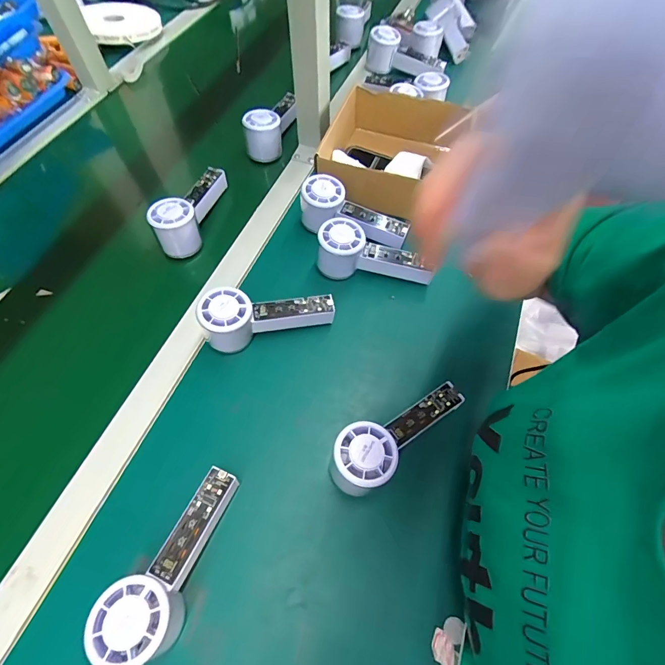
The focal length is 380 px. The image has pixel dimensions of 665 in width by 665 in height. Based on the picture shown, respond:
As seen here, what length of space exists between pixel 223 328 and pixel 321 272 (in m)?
0.158

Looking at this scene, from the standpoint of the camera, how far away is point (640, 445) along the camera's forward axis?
205 millimetres

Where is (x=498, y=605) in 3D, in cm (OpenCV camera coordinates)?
(9.9, 16.3, 22.8)

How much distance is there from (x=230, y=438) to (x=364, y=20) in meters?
0.908

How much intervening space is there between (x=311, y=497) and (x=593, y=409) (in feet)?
0.851

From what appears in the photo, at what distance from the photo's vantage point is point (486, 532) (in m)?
0.257

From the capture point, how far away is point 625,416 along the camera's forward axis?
21.5 centimetres

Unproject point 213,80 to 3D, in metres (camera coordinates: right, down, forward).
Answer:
(-0.407, -0.858, 1.309)

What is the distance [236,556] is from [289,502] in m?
0.065

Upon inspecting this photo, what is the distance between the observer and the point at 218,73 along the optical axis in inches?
50.87

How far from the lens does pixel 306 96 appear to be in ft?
1.876

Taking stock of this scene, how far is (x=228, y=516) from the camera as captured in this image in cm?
37.3

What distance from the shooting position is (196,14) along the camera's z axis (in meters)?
0.958

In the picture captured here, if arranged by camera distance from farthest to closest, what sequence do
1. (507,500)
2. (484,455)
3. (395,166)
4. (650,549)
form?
(395,166)
(484,455)
(507,500)
(650,549)

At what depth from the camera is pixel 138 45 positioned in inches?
31.40

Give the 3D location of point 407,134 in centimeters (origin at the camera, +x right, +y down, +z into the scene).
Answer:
(12.4, -32.8, 63.6)

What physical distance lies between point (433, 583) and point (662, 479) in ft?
0.796

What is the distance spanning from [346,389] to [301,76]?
0.447 meters

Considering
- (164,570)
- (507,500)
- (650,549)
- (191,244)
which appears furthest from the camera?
(191,244)

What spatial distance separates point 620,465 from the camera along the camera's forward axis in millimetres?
211

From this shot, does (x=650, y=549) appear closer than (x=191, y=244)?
Yes

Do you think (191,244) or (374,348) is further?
(191,244)

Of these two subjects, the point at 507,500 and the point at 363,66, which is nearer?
the point at 507,500
